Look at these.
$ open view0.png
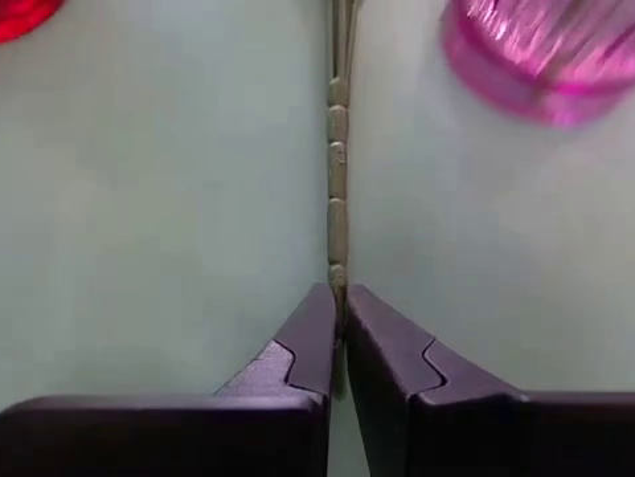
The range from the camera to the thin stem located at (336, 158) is 5.0 inches.
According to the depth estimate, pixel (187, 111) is 5.2 inches from the camera.
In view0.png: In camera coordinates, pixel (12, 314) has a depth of 4.5 inches.
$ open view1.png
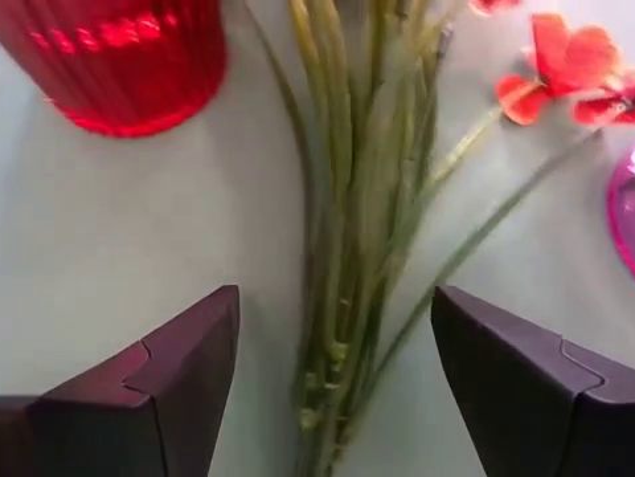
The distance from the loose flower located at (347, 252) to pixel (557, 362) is 2.3 inches.
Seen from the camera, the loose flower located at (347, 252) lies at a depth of 4.5 inches.
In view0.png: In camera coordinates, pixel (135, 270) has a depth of 4.6 inches.
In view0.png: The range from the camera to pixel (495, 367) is 4.4 inches.
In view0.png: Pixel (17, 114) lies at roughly 5.2 inches from the camera.
